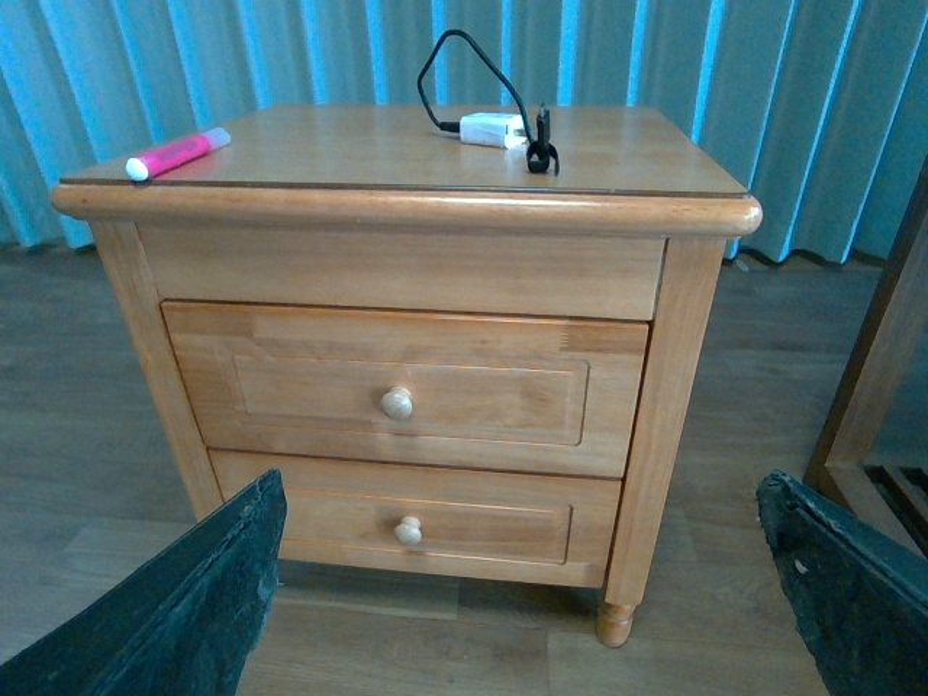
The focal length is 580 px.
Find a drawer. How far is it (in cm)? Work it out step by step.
Position in the image: (514, 395)
Opposite edges: (183, 375), (635, 400)
Size in the image = sqrt((635 - 183)^2 + (400 - 375)^2) = 453 px
Actual size: about 37.0 cm
Distance from the camera = focal length * actual size / size in the image = 580 * 37.0 / 453 = 47.4 cm
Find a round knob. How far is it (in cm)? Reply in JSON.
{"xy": [398, 399], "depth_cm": 44.9}
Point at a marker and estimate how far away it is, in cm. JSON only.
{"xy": [160, 160], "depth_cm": 41.5}
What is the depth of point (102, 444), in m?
0.94
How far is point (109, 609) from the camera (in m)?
0.07
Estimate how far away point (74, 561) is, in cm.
73.7
